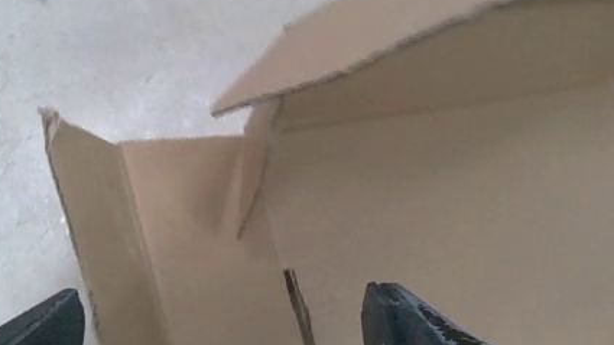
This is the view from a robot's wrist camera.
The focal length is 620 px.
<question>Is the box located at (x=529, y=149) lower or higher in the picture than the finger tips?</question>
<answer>higher</answer>
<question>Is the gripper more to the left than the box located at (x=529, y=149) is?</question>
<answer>yes</answer>
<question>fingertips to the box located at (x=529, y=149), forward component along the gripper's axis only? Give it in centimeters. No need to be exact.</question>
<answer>about 16 cm</answer>
